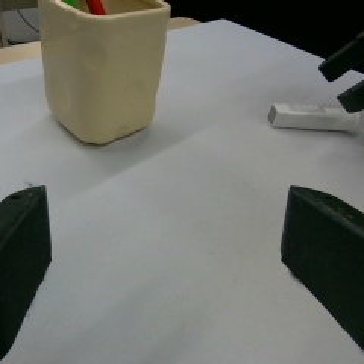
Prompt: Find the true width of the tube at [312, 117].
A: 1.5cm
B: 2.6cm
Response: B

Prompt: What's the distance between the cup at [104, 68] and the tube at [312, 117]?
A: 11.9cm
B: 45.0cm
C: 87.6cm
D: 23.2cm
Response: D

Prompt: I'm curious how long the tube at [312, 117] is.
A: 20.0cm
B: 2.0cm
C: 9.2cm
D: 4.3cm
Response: C

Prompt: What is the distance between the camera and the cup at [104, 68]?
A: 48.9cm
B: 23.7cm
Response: B

